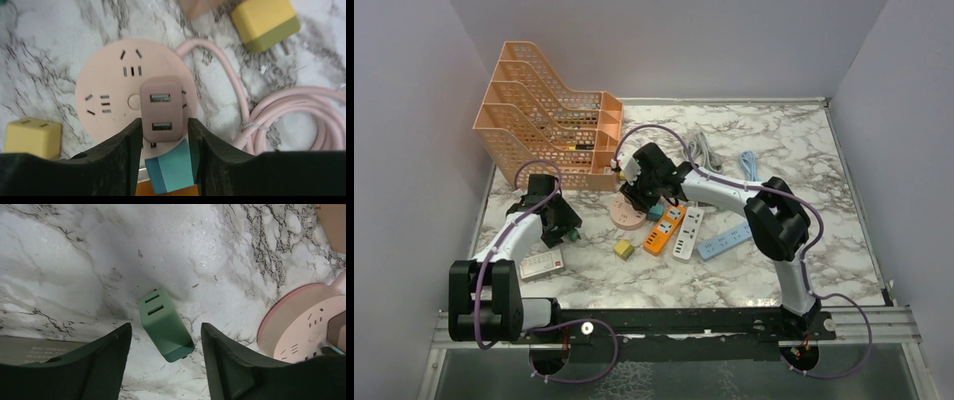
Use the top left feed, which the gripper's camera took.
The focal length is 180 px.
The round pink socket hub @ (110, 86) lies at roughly 0.15 m from the camera.
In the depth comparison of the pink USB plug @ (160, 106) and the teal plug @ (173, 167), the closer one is the pink USB plug.
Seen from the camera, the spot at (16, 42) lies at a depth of 0.17 m.
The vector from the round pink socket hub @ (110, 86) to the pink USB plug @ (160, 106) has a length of 0.06 m.
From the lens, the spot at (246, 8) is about 0.14 m away.
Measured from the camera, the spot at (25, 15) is 0.17 m away.
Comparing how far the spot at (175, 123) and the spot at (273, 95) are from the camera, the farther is the spot at (273, 95).
